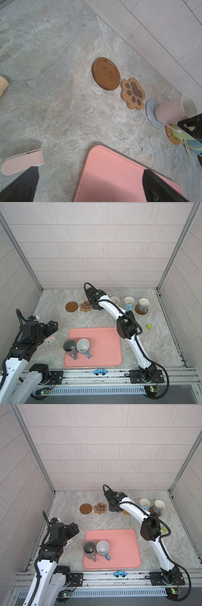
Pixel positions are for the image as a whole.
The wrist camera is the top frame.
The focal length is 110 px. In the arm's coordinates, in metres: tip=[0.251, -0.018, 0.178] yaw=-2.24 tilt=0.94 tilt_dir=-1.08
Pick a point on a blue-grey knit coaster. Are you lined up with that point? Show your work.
Blue-grey knit coaster: pixel (150, 111)
Spot straight below the gripper: (52, 159)
Offset right in the picture ≈ 0.348 m
Offset up in the picture ≈ 0.145 m
Picture right, in the arm's axes = (cos(yaw), sin(yaw)) = (cos(-2.24), sin(-2.24)) = (-0.620, -0.784)
Picture up, in the arm's axes = (-sin(yaw), cos(yaw)) = (0.784, -0.620)
Move = offset right · picture right + offset up · picture up = 0.348 · (-0.620, -0.784) + 0.145 · (0.784, -0.620) = (-0.102, -0.363) m
Target = tip + move = (0.251, -0.018) + (-0.102, -0.363) = (0.149, -0.381) m
Length of the move = √((-0.102)² + (-0.363)²) = 0.377 m
Lined up (within 0.02 m)? 0.377 ≥ 0.02, so no
